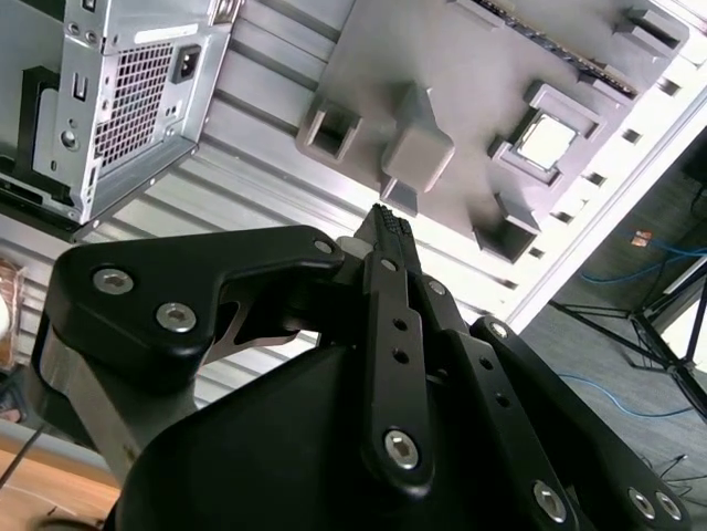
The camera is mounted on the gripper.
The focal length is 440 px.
How far off is the surface at (41,195) from whoever took this picture, in centimeters?
=> About 22.0 centimeters
camera-to-surface at (677,210) minus camera-to-surface at (608,66), in centimeters?
=> About 95.7 centimeters
Depth of the surface at (523,487) from the viewer, in centimeters?
=> About 6.6 centimeters
From the surface at (608,66), how far is the surface at (165,408), in centimeters?
=> About 33.8 centimeters
Estimate the real-world distance between the surface at (523,487) and the surface at (669,40). In centimeters, please.
=> About 33.8 centimeters
Which would the camera see as farther away: the surface at (669,40) or the surface at (165,408)?
=> The surface at (669,40)
What distance separates the surface at (503,81) from the camera, in centimeters?
=> About 32.4 centimeters
What is the Euclidean distance between the surface at (41,195) and the surface at (677,210), in centimeters?
=> About 150.9 centimeters
